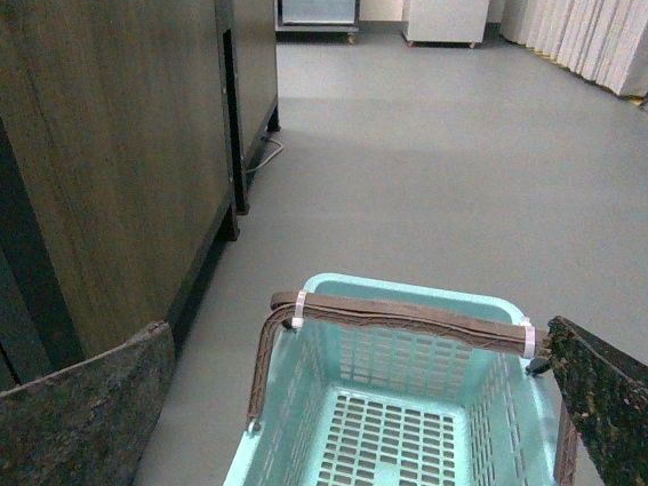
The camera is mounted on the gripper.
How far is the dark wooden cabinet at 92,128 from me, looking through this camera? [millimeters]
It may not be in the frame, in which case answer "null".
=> 453mm.
